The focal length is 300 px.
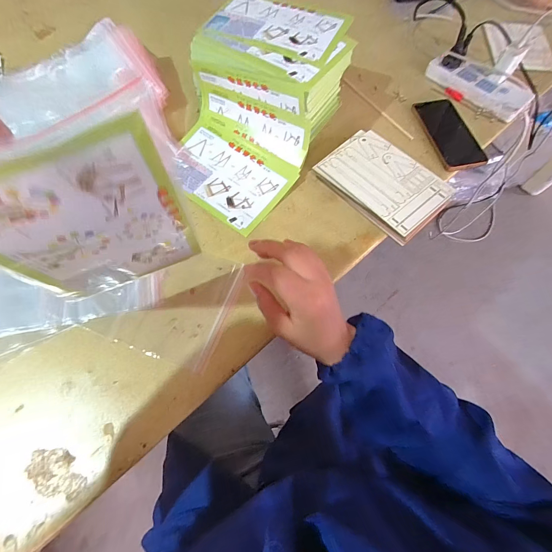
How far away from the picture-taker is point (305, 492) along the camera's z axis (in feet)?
0.90

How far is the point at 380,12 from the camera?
701 mm

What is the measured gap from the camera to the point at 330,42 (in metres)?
0.45

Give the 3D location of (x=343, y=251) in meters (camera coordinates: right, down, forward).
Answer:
(0.101, -0.036, 0.450)

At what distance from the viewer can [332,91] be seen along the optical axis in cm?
50.1

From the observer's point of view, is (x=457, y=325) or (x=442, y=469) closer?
(x=442, y=469)

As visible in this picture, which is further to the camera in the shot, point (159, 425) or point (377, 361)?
point (159, 425)

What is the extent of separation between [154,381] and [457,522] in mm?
326

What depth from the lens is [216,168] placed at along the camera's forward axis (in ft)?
1.65

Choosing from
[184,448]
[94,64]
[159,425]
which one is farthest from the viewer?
[94,64]

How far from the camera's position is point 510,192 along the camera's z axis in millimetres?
1340

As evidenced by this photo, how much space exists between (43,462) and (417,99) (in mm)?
786

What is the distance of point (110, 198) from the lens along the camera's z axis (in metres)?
0.22

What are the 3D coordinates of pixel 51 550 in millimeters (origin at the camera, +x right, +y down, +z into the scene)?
(-621, 760, 839)

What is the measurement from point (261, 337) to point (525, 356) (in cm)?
136.3

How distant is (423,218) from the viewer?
45.0 centimetres

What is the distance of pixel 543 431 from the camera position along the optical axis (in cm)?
100.0

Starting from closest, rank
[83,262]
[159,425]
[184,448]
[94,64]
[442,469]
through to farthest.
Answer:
1. [83,262]
2. [442,469]
3. [159,425]
4. [184,448]
5. [94,64]

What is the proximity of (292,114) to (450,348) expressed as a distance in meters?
1.09

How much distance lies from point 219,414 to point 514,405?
1.09 m

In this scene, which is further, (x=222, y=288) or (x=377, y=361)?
(x=222, y=288)

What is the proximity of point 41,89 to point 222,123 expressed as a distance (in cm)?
33.2

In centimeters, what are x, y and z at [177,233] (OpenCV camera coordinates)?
(-10.0, -4.3, 30.8)
